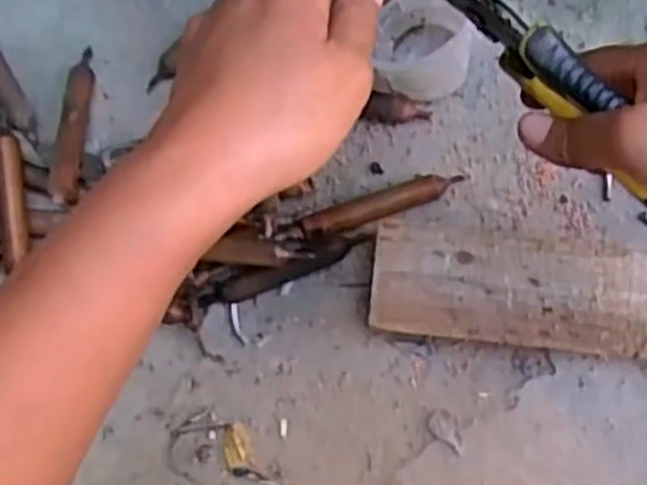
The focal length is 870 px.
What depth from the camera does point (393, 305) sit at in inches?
21.81

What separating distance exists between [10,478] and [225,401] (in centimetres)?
33.4

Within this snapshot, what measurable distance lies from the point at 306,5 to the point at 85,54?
0.369m

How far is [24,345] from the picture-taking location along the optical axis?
0.911ft

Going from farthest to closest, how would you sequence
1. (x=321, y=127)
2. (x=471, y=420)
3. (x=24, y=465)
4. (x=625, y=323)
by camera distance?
1. (x=471, y=420)
2. (x=625, y=323)
3. (x=321, y=127)
4. (x=24, y=465)

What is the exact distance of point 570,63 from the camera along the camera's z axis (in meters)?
0.349

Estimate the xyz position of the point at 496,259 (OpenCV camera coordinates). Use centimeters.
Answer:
(11.0, 1.1, 54.4)

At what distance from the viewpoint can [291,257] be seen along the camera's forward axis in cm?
58.5

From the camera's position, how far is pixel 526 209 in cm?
59.5

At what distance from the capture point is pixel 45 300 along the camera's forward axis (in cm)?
28.1

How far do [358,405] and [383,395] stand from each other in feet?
0.061

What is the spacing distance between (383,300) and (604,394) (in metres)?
0.163

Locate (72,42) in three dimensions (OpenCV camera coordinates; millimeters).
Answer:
(-181, -145, 656)

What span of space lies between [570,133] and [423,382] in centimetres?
28.2

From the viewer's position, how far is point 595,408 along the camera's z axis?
56.7cm

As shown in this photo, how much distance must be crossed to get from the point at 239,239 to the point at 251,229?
0.038 ft

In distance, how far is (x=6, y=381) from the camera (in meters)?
0.275

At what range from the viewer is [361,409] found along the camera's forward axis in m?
0.598

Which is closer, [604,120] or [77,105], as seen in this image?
[604,120]

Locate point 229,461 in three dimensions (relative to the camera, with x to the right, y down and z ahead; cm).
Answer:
(-6.3, 15.1, 60.6)

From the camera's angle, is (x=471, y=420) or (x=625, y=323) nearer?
(x=625, y=323)

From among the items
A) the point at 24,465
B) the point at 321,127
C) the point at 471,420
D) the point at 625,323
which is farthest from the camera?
the point at 471,420
